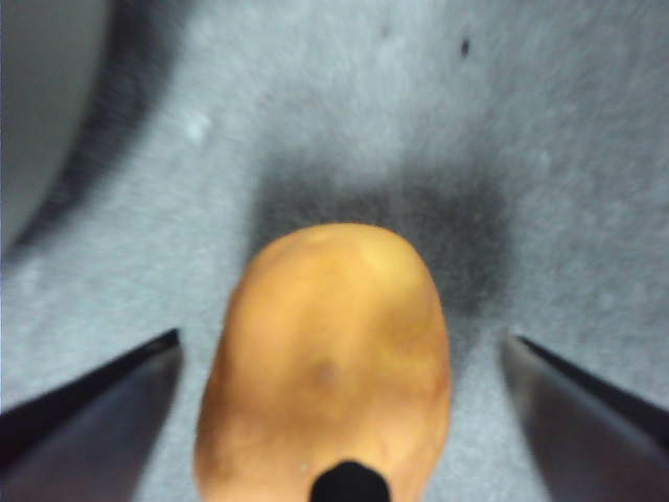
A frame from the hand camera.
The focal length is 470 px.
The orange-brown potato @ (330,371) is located 35 millimetres from the end effector's fingertips.
